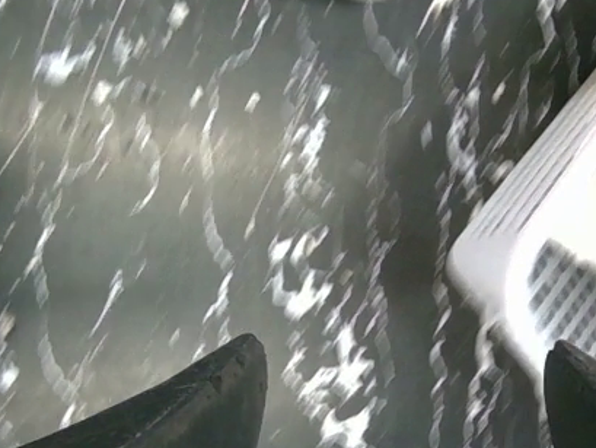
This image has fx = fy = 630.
Operator: Measure pixel (5, 37) to pixel (417, 231), straight line. (in inches) Leave out the unit.
Robot: 8.4
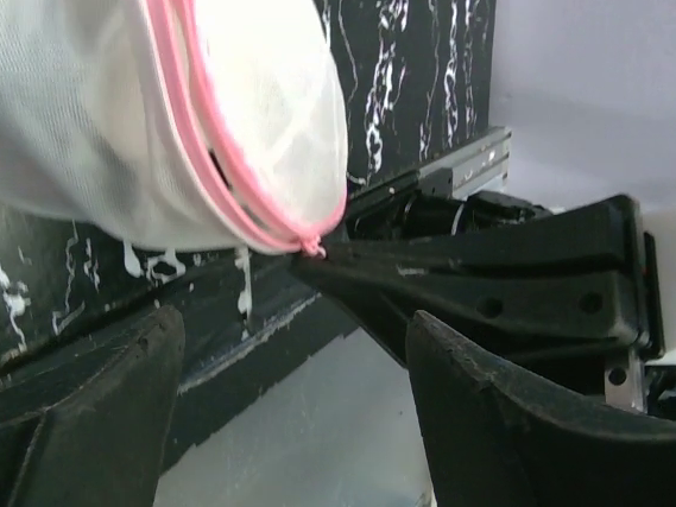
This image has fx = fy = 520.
Operator: Measure pixel (353, 394) to pixel (378, 355), straight line. (in inches) Leave out the unit.
Robot: 2.0
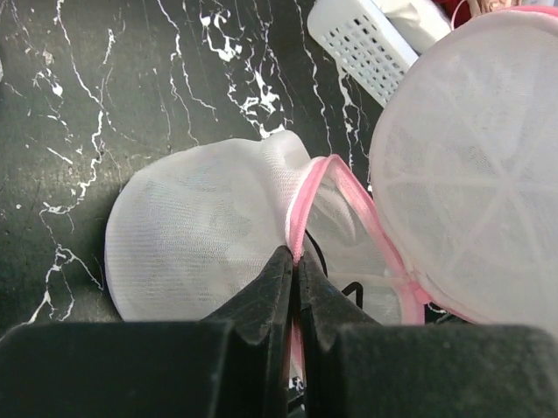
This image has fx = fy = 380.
Operator: Measure pixel (291, 47) to pixel (346, 362), straight line. (in inches) Leave out the unit.
Robot: 14.7
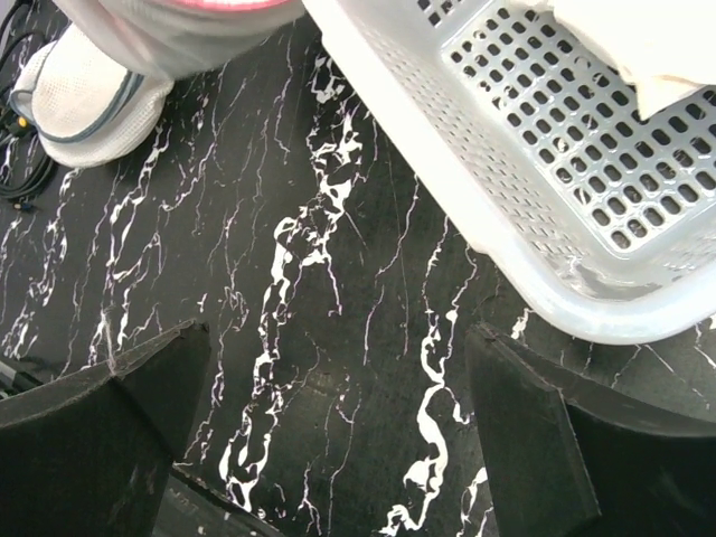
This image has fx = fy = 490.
Operator: Measure pixel (160, 191) to pixel (154, 282), straight line. (in inches) Leave out the unit.
Robot: 3.4
